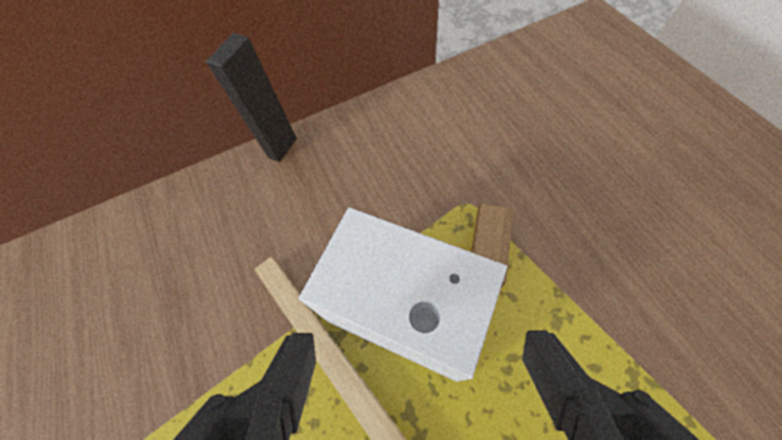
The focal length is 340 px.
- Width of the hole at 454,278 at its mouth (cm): 0.6 cm
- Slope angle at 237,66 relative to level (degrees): 90°
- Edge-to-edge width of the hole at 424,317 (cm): 1.5 cm
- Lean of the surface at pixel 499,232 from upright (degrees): 90°
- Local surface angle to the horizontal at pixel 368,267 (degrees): 0°
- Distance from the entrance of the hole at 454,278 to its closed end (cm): 0.8 cm
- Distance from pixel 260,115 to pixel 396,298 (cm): 16.7 cm
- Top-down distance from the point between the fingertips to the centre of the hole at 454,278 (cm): 3.8 cm
